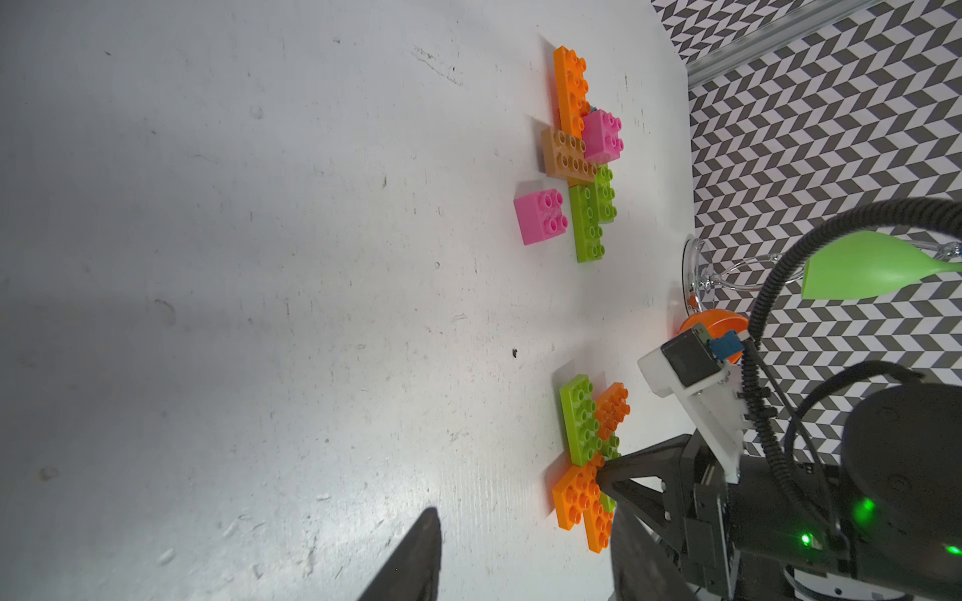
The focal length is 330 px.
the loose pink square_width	1.4 inches
